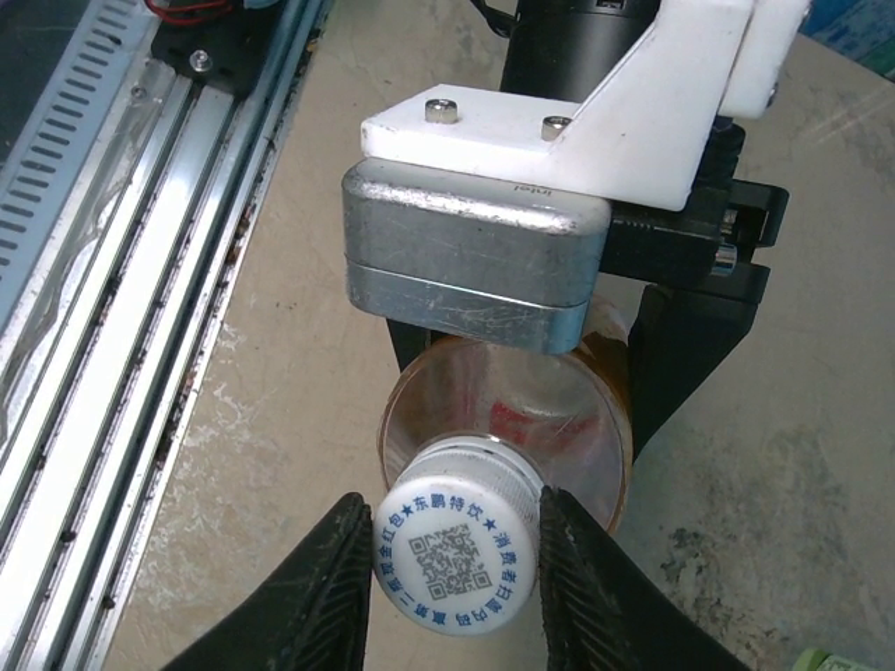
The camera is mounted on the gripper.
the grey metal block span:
4cm.
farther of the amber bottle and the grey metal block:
The amber bottle.
